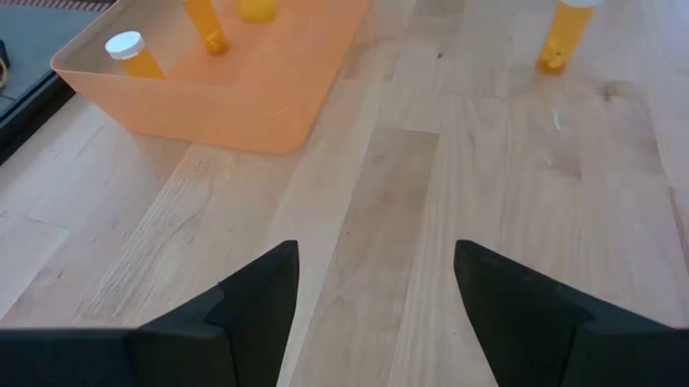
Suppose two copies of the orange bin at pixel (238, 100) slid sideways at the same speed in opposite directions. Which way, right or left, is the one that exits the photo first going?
left
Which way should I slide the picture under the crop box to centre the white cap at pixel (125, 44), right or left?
right
